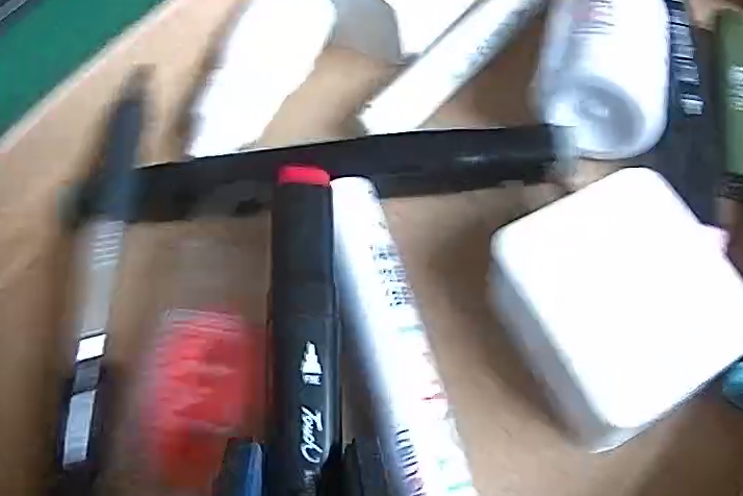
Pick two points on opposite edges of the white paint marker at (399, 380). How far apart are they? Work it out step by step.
True size ≈ 1.5 cm
Edge pixels: (366, 391), (438, 368)
Size in the image = √((438 - 366)² + (391 - 368)²) = 76 px
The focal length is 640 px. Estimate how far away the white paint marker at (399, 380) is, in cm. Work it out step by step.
Distance from the camera = focal length · true size / size in the image = 640 · 1.5 / 76 = 12.6 cm
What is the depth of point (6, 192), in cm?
17.4
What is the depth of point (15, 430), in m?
0.161
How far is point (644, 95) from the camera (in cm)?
13.9
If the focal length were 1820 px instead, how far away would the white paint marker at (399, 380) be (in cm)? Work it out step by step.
Distance from the camera = focal length · true size / size in the image = 1820 · 1.5 / 76 = 35.9 cm
